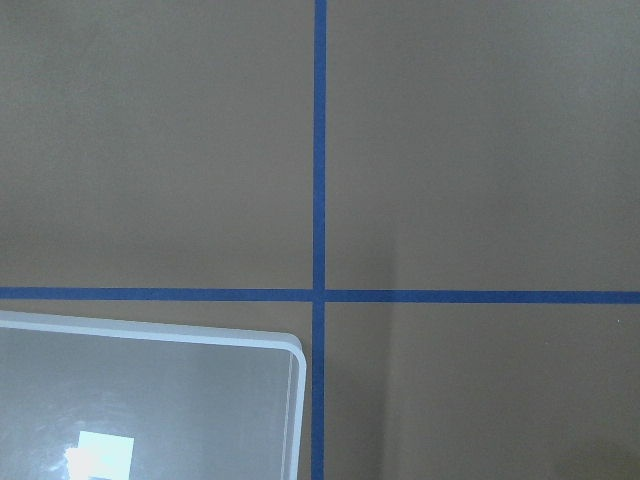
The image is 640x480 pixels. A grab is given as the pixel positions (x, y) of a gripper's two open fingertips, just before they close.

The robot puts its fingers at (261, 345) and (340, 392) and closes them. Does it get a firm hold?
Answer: No

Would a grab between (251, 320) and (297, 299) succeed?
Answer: No

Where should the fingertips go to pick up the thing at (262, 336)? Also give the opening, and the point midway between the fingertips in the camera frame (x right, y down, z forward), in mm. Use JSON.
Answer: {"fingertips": [[281, 376], [322, 345]], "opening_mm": 38, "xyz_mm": [-14, 88, 344]}

